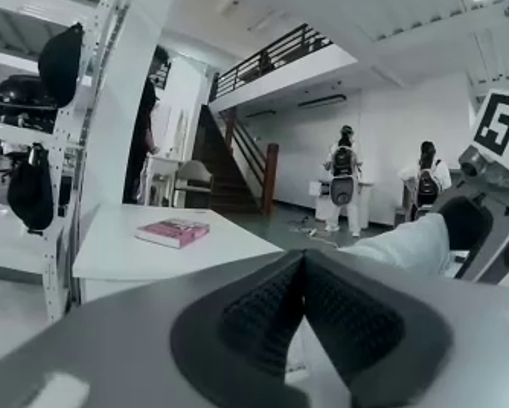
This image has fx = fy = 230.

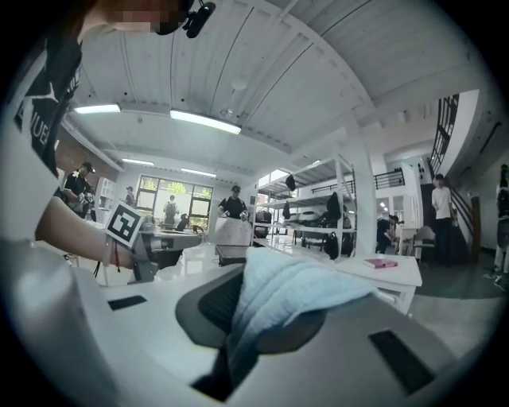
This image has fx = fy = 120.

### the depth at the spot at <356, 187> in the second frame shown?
approximately 1.32m

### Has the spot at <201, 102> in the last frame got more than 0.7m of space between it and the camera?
yes

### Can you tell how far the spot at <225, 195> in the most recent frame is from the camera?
approximately 5.48m

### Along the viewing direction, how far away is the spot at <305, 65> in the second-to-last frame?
approximately 3.38m

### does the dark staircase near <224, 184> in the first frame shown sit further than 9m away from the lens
no

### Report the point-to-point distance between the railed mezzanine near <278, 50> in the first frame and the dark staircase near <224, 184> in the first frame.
approximately 3.22m

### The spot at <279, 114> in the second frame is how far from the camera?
approximately 1.81m

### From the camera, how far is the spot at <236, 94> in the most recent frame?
approximately 1.44m

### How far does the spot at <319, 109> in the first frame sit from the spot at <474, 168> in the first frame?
approximately 5.00m

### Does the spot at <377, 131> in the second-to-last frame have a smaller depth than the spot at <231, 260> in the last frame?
no

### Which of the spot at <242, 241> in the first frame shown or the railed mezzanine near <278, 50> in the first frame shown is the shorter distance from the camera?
the spot at <242, 241> in the first frame shown

